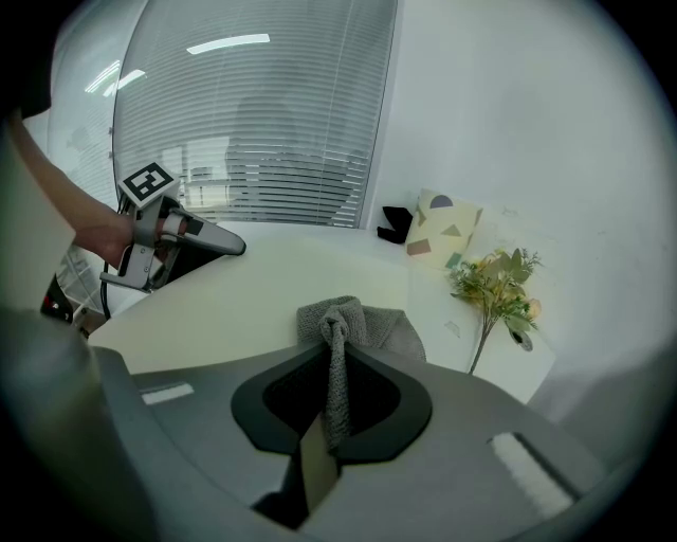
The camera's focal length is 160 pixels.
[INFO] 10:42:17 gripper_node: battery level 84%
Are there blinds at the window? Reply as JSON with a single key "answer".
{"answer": "yes"}

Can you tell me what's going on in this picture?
A gripper holds part of a grey cloth over a pale table, with artificial-looking flowers and a patterned item to the right and a person's arm with another gripper device on the left.

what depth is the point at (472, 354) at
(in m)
0.17

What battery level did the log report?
84%

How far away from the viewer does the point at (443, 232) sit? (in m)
0.34

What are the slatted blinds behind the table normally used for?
Blocking light and giving privacy

